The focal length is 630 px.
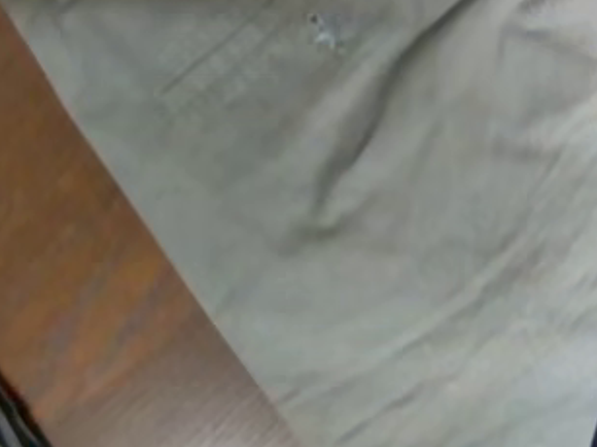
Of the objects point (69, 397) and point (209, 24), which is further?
point (69, 397)

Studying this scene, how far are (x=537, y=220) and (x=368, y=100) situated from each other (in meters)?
0.09

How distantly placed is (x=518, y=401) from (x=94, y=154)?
0.21 metres

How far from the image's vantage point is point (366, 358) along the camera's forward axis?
0.875 feet

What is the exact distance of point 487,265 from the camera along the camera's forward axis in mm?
260

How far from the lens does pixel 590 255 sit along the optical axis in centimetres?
26.5

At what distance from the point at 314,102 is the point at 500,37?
0.08m

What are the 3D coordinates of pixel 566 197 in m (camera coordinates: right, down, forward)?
(0.109, -0.011, 0.261)

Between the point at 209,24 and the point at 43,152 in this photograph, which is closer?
the point at 209,24

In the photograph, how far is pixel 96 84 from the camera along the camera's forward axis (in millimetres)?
256

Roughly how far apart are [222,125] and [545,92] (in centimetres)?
12.9

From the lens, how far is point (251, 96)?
25.4 centimetres

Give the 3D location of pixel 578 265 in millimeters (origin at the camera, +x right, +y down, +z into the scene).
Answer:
(115, 17, 264)

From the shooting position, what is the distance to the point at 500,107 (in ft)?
0.84

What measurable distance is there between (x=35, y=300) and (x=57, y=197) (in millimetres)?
48

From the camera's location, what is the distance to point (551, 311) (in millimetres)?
265

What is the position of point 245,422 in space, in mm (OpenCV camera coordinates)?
(-25, 92, 290)

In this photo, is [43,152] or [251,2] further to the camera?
[43,152]

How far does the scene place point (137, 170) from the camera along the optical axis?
261 mm

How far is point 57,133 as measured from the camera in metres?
0.28

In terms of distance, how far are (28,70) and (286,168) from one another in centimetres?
12.9
